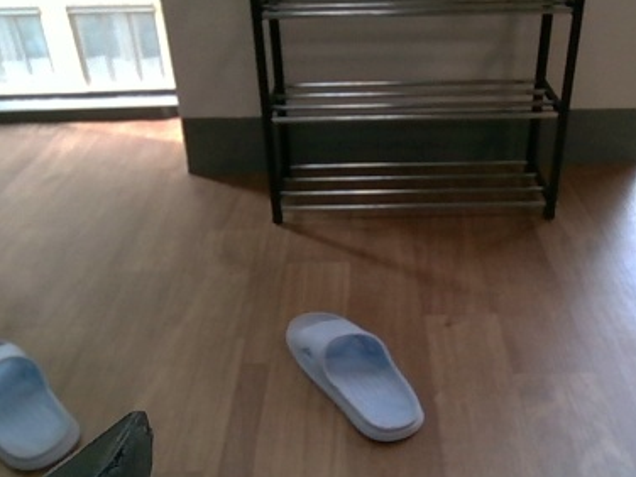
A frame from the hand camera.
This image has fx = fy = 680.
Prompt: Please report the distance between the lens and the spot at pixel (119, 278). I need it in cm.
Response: 111.6 centimeters.

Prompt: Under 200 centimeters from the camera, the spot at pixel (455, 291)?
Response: Yes.

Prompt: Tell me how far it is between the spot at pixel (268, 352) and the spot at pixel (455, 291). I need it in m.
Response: 0.314 meters.

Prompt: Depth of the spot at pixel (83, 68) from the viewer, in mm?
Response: 1803 millimeters.

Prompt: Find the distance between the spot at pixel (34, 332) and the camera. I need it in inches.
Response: 39.1 inches.

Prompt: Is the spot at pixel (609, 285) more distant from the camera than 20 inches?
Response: Yes.

